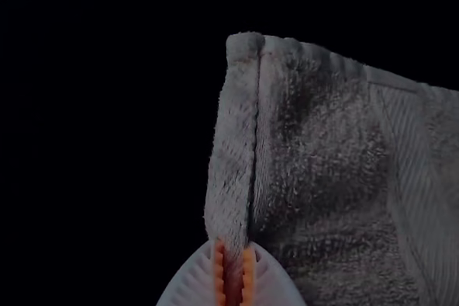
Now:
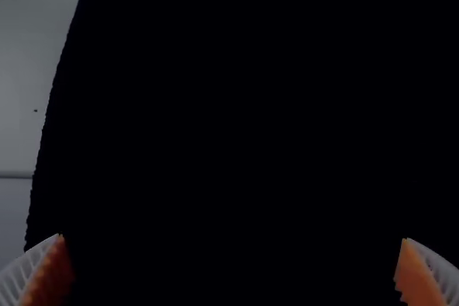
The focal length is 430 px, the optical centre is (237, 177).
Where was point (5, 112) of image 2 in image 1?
out of view
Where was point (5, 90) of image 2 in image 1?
out of view
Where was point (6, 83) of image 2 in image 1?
out of view
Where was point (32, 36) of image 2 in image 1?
out of view
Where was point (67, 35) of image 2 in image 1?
out of view
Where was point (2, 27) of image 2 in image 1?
out of view
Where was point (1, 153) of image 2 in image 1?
out of view
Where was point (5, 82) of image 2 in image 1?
out of view
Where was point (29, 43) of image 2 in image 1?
out of view
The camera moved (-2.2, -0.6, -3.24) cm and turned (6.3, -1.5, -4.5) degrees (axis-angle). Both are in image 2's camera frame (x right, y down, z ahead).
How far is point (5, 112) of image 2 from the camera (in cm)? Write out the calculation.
Same point in image 1: out of view, so can't triangulate
Estimated depth: about 21.8 cm
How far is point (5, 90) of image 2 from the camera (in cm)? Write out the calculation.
Same point in image 1: out of view, so can't triangulate
Estimated depth: about 22.3 cm
